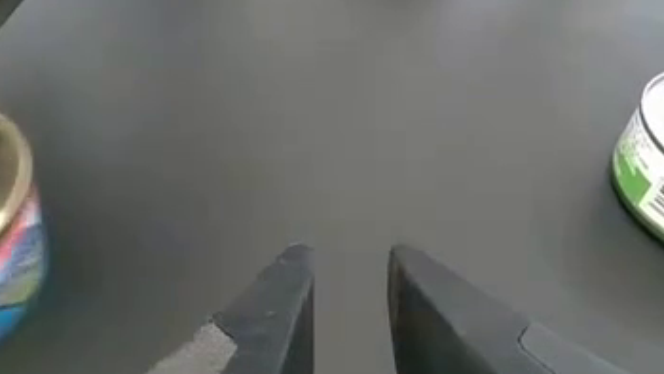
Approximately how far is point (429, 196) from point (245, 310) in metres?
0.174

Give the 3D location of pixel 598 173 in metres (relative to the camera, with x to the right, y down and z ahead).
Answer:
(0.111, -0.006, 0.265)

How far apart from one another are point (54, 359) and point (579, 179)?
0.209 meters

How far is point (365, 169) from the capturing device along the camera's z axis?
25.2 centimetres

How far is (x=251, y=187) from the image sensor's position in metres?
0.238

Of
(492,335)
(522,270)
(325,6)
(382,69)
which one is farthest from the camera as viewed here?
(325,6)

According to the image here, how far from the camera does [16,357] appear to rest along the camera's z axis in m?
0.178

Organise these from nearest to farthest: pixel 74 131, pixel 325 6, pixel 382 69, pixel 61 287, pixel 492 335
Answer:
1. pixel 492 335
2. pixel 61 287
3. pixel 74 131
4. pixel 382 69
5. pixel 325 6

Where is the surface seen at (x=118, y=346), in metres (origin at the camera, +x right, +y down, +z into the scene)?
(-0.066, 0.049, 0.185)

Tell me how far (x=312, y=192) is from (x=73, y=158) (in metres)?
0.096

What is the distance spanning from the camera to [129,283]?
201 mm

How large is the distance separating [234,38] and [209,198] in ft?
0.365

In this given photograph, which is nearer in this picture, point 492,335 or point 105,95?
point 492,335

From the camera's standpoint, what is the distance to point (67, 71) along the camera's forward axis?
0.278 m

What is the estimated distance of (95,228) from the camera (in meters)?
0.215

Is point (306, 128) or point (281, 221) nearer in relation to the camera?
point (281, 221)

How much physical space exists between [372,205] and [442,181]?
1.32 inches

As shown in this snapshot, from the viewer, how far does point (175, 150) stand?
0.248m

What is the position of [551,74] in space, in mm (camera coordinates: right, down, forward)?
(109, -56, 314)

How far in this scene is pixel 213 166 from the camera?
0.244m

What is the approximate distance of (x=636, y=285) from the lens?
0.225m

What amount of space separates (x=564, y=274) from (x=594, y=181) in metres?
0.056

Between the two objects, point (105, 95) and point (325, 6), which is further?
point (325, 6)
